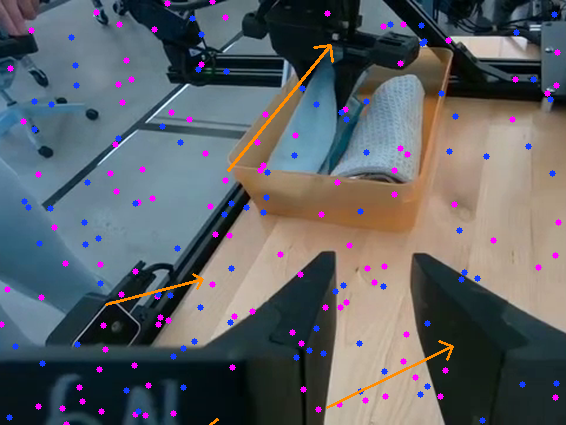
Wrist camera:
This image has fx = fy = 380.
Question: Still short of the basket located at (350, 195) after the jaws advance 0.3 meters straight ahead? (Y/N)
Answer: N

